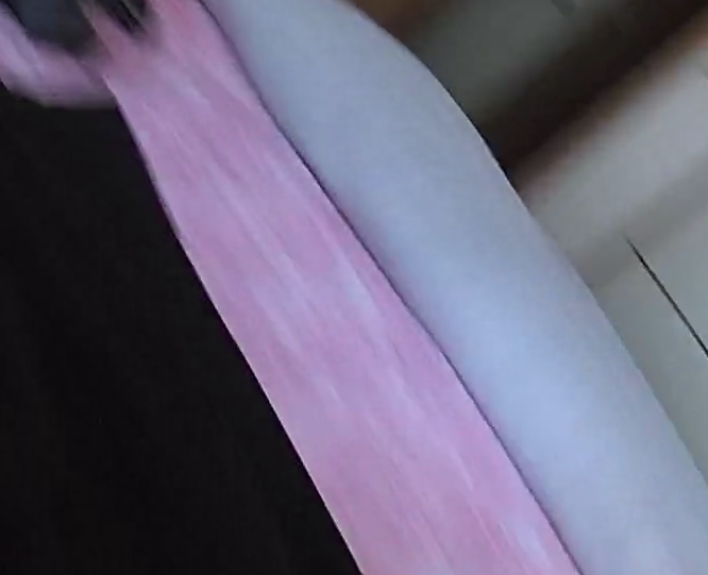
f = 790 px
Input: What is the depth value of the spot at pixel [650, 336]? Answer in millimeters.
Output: Around 2108 mm
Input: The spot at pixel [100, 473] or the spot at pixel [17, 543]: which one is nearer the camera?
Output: The spot at pixel [17, 543]
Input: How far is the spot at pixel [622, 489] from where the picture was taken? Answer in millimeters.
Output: Around 758 mm
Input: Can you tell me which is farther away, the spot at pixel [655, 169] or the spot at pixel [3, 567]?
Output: The spot at pixel [655, 169]
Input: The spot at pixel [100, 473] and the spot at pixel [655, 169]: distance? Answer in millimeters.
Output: Around 2096 mm
